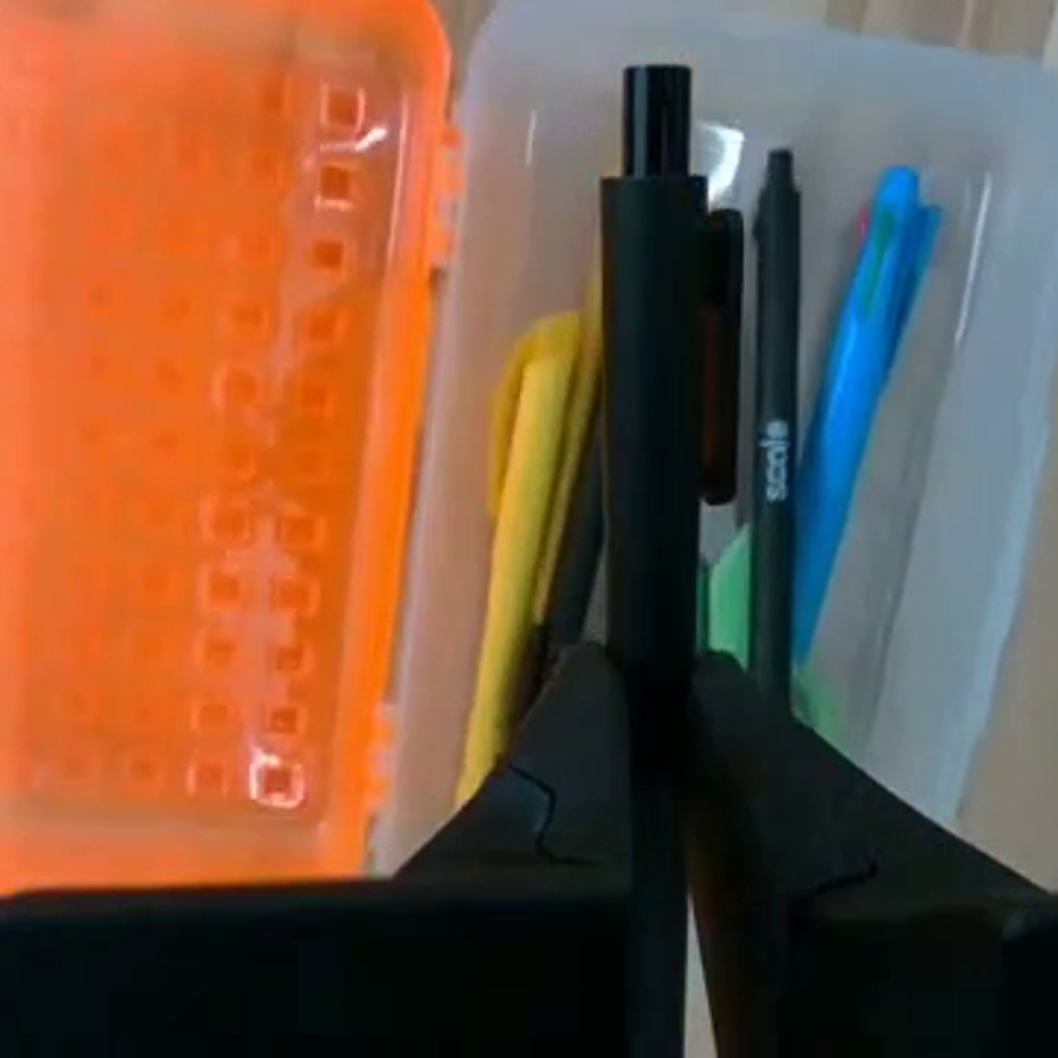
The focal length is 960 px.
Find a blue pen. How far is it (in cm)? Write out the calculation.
Pixel: (903, 230)
Edge pixels: (794, 587), (917, 176)
Apparent size = √((917 − 794)² + (587 − 176)²) = 429 px
Real size ≈ 10.0 cm
Depth = focal length × real size / apparent size = 960 × 10.0 / 429 = 22.4 cm
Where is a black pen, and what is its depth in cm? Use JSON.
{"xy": [777, 216], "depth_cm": 22.2}
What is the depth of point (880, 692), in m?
0.24
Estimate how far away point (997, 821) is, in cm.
25.8
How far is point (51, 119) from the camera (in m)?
0.22
